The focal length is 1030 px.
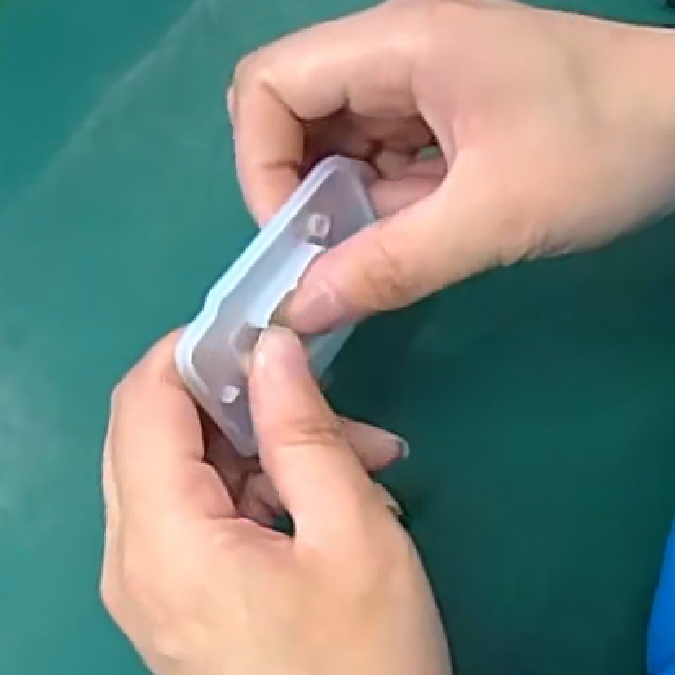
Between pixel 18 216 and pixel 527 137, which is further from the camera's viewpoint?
pixel 18 216

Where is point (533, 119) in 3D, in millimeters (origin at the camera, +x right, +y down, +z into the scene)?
(42, -47, 226)

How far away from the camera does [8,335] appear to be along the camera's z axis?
0.306m

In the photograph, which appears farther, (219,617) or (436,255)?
(436,255)

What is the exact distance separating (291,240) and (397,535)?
7.5 cm

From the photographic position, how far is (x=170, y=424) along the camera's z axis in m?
0.216

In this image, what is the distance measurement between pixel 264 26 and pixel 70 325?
0.125m

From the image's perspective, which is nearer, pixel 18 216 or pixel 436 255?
pixel 436 255

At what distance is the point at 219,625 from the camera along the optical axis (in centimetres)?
19.6

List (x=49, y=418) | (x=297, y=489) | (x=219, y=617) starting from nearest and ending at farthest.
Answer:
(x=219, y=617), (x=297, y=489), (x=49, y=418)

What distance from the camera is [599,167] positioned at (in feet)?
0.747

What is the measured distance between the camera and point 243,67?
9.32 inches

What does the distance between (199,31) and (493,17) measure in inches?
5.95

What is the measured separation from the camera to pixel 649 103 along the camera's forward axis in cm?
22.7

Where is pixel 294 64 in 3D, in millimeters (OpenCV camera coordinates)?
(-10, -62, 232)

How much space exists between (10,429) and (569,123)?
179mm

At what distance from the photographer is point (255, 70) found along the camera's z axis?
235mm

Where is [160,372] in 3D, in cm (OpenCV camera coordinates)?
(-3.9, 0.8, 22.4)

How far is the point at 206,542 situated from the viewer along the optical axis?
0.657 feet

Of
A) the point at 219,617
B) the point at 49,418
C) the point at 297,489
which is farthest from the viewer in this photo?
the point at 49,418

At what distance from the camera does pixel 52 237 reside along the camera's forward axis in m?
0.322

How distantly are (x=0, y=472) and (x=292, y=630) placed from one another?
13.5 centimetres
